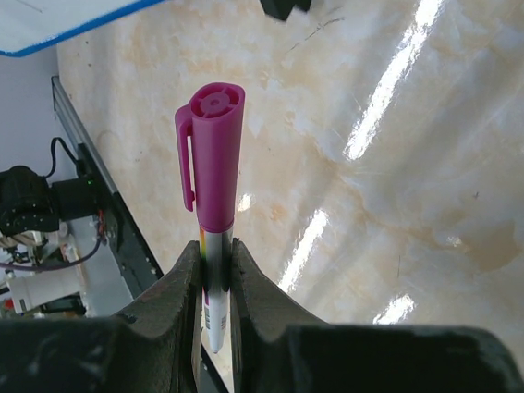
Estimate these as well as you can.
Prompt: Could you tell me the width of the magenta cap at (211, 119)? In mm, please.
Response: 14 mm

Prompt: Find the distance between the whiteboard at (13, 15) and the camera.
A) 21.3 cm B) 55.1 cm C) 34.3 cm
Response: A)

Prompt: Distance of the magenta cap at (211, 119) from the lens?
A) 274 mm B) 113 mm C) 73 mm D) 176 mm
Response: C)

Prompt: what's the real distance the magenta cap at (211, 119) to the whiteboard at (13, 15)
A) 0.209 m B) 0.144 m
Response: A)

